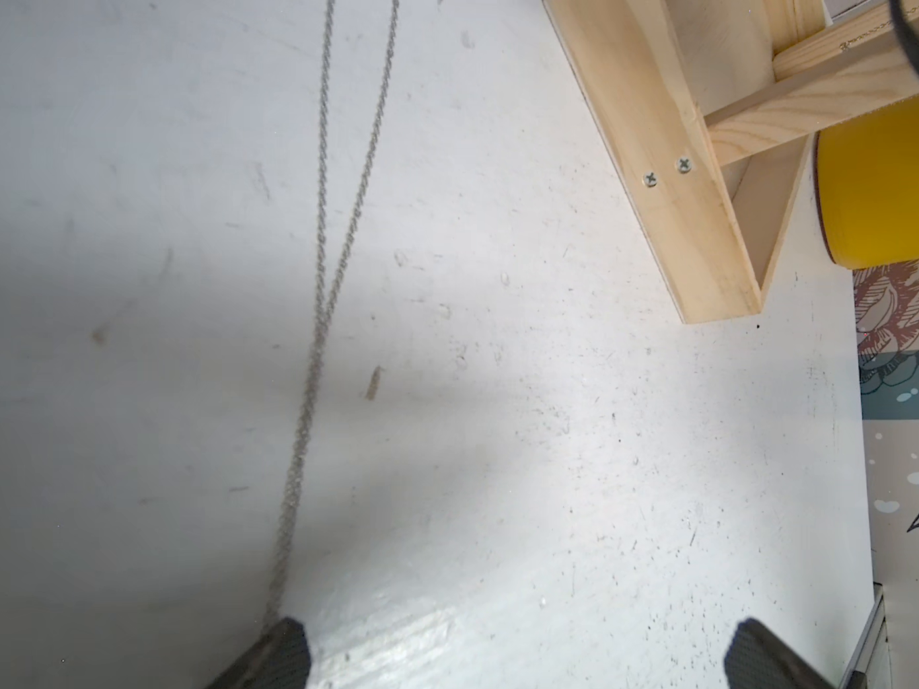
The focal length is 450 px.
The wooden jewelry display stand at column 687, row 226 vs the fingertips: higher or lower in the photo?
Higher

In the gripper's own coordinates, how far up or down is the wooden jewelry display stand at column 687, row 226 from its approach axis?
Up: 5.9cm

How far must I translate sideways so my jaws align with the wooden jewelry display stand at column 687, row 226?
Right: 7.5cm

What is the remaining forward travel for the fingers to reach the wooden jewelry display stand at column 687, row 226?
Approximately 13.9cm

